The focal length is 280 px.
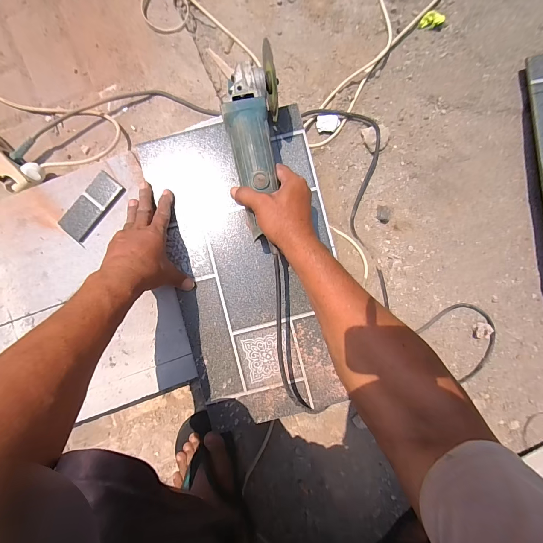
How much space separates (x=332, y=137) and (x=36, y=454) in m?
0.631

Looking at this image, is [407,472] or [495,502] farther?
[407,472]

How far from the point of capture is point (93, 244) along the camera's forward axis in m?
0.483

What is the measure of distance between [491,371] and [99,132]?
0.918 metres

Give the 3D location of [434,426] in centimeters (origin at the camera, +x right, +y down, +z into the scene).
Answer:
(14.3, 13.6, 24.8)

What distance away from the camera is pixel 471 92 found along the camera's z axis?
55.6 centimetres

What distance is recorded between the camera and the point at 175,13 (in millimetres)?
568

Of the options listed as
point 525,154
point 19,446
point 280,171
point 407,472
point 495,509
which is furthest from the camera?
point 525,154

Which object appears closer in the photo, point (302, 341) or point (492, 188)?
point (302, 341)

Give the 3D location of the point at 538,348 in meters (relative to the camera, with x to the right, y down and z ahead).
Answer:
(0.511, 0.147, 0.539)

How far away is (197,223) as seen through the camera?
471 millimetres

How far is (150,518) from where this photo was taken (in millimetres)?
237

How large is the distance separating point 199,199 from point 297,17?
46.3cm

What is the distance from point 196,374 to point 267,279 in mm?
198

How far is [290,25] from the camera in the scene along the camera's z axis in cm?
59.0

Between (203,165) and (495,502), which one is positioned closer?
(495,502)

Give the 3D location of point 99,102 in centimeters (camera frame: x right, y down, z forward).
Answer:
(-34.5, -34.0, 56.3)

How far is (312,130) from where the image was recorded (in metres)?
0.582

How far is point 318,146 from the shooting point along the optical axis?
1.898ft

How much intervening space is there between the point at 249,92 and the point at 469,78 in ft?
1.550

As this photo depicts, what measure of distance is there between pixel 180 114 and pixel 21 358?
0.506m

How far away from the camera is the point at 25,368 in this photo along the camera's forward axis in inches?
9.07

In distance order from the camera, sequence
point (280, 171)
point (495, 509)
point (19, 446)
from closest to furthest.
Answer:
point (495, 509), point (19, 446), point (280, 171)
